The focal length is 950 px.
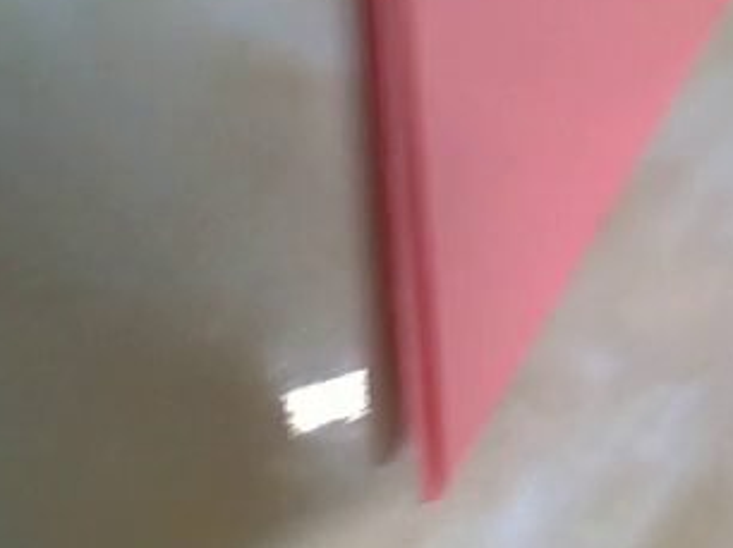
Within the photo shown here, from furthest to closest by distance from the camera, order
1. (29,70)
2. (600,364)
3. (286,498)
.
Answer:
1. (600,364)
2. (286,498)
3. (29,70)

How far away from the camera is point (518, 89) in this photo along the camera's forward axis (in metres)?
0.105

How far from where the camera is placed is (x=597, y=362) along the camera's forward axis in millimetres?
123

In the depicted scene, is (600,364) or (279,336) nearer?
(279,336)

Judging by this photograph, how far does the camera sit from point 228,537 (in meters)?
0.101

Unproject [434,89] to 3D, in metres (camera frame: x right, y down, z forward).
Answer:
(0.007, -0.019, 0.099)

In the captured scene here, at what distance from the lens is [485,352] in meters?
0.112

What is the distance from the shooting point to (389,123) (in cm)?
9.7

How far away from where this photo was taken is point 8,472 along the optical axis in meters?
0.087

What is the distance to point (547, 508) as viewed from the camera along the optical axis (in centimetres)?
12.6

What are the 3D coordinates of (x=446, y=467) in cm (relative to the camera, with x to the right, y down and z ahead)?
(1.0, 2.4, 11.4)

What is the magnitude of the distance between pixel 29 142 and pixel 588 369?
74mm

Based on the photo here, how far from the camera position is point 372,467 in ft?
0.355

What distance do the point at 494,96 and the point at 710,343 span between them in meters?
0.057

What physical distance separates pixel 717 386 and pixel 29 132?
10.4 cm

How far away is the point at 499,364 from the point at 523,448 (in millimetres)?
14

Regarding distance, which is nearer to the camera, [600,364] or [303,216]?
[303,216]

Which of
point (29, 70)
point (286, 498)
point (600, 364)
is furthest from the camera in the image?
point (600, 364)

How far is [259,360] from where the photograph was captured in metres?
0.097

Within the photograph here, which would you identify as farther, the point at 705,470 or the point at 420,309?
the point at 705,470

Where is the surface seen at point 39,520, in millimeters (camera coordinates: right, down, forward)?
(-29, 23, 90)

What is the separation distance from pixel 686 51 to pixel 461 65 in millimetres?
35

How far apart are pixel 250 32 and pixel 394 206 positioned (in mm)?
23
